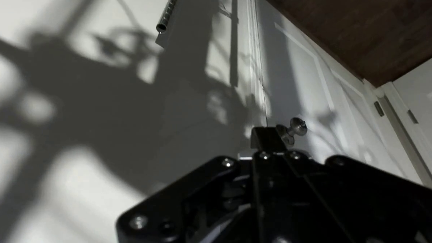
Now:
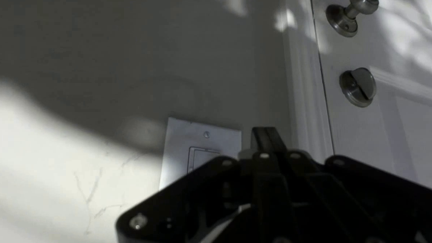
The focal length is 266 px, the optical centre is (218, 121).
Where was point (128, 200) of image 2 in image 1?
hidden
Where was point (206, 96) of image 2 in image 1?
hidden
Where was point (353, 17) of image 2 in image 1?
[292, 135]
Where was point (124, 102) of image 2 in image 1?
[153, 170]
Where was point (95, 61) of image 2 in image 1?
[139, 142]
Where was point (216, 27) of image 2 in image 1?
[209, 129]
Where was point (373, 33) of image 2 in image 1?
[304, 147]
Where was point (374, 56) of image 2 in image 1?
hidden
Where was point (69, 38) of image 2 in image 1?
[125, 125]
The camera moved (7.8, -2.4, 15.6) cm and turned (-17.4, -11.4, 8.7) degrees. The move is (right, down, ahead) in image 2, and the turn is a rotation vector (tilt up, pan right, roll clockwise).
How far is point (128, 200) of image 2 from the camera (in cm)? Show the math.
Match in image 1: hidden, so can't triangulate
Estimated depth ≈ 22.6 cm
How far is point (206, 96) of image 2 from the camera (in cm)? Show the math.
Match in image 1: hidden, so can't triangulate
Estimated depth ≈ 29.3 cm
